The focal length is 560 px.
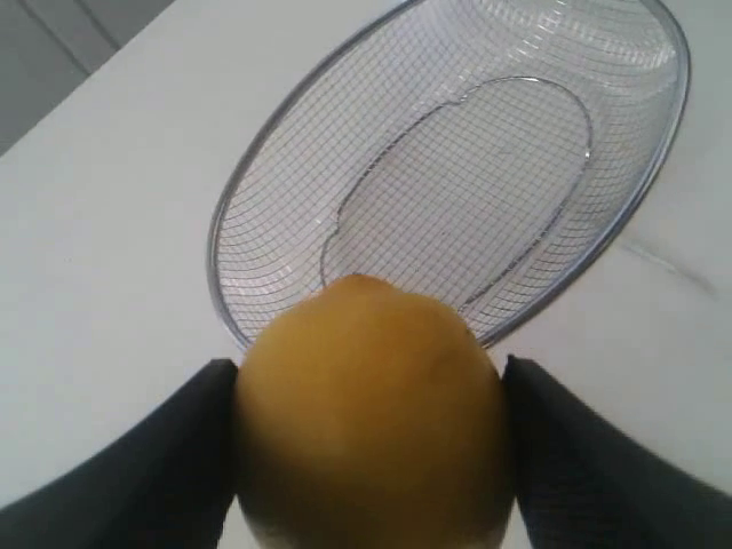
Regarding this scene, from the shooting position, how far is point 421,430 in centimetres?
9.7

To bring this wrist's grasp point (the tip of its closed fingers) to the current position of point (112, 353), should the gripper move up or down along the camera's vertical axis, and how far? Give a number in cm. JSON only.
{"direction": "down", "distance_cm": 3.8}

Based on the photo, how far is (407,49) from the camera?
38.5 cm

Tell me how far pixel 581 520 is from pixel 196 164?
41.3 centimetres

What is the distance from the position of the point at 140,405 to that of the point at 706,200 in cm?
36.1

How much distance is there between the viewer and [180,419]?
3.57 inches

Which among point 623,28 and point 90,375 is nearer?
point 623,28

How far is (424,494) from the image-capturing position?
3.73 inches

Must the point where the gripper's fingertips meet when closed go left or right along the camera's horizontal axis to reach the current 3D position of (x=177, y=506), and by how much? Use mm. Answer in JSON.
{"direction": "left", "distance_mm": 29}

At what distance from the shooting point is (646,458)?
0.080m

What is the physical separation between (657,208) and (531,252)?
3.01 inches

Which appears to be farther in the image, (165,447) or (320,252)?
(320,252)

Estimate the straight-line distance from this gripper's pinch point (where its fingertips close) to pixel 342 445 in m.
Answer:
0.025

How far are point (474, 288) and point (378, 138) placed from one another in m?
0.131

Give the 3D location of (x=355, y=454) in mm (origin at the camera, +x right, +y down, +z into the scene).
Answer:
(-2, 34, 95)

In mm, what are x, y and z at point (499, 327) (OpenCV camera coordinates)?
(62, 36, 258)

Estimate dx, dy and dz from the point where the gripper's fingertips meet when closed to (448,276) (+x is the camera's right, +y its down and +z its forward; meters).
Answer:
(0.050, -0.015, 0.222)

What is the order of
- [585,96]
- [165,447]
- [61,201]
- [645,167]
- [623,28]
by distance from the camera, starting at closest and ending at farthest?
[165,447], [645,167], [623,28], [585,96], [61,201]

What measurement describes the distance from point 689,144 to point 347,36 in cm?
26.9

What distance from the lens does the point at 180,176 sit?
44.3 cm

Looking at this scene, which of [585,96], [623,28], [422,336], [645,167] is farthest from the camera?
[585,96]

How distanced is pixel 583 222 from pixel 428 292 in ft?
0.317

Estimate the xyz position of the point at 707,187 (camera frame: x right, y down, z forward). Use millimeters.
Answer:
(198, -36, 328)

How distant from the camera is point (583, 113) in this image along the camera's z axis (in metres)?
0.364

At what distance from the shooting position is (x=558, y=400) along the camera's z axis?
0.318ft

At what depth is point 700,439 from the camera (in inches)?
10.54

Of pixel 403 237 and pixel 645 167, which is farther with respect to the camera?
pixel 403 237
